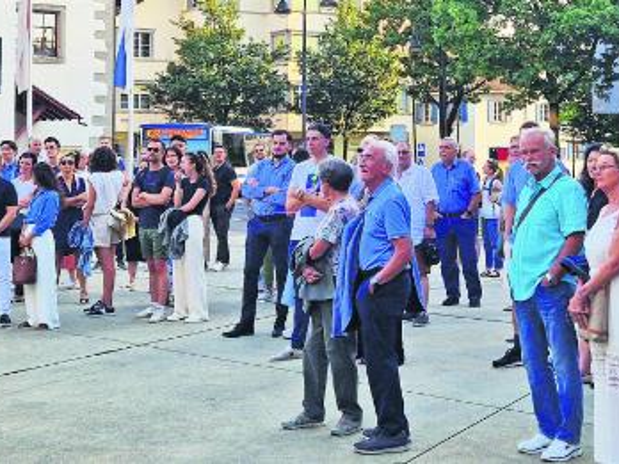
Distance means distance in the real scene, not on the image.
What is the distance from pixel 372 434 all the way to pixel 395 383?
0.32m

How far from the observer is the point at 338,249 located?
672 cm

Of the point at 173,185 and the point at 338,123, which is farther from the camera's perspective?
the point at 338,123

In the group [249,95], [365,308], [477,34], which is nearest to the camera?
[365,308]

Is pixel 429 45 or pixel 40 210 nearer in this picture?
pixel 40 210

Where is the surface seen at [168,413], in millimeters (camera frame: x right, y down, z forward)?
(-890, 1144, 7292)

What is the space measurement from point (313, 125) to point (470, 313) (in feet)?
12.2

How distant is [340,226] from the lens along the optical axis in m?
6.79

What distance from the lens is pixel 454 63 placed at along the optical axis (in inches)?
1683

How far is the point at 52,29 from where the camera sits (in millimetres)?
36667

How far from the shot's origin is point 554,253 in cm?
615

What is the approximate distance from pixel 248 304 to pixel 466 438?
13.2 ft

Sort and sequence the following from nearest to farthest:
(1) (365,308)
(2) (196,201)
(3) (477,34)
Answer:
1. (1) (365,308)
2. (2) (196,201)
3. (3) (477,34)

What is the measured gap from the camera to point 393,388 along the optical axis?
6252mm

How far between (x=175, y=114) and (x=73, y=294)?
48.5 meters

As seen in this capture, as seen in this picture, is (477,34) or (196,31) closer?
(477,34)

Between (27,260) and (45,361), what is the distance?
196 centimetres

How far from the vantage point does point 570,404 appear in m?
6.04

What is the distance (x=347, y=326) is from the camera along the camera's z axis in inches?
250

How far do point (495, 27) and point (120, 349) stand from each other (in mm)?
32111

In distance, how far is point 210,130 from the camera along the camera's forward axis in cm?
5224

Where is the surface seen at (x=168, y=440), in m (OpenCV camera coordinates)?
(-0.81, 1.19, 6.60)

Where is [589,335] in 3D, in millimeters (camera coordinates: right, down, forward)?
(1365, 503, 5551)
